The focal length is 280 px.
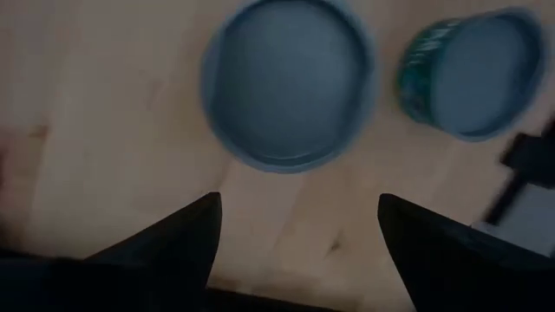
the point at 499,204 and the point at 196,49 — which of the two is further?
the point at 499,204

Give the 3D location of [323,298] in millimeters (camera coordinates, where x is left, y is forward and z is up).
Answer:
(-35, 220, -110)

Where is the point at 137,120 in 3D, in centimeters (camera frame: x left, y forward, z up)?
(7.2, 14.3, 2.0)

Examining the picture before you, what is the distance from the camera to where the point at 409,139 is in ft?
0.609

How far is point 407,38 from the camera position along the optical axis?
161 mm

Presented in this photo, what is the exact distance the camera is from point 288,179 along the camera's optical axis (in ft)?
0.574

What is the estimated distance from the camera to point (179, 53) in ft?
0.448

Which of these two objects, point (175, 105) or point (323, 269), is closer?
point (175, 105)

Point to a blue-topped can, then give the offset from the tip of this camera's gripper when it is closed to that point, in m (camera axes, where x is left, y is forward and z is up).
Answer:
(289,82), offset (0.007, -0.009, 0.046)

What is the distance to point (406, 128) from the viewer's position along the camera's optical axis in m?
0.182

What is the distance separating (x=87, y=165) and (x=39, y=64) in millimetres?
51

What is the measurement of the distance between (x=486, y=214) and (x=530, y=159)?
53 mm

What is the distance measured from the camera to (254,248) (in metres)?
0.187

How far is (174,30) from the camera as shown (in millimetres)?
133

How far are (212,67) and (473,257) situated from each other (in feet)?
0.293

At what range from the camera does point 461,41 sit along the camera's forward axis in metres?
0.138

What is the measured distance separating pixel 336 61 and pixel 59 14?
12.0 cm

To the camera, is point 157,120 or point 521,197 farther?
point 521,197
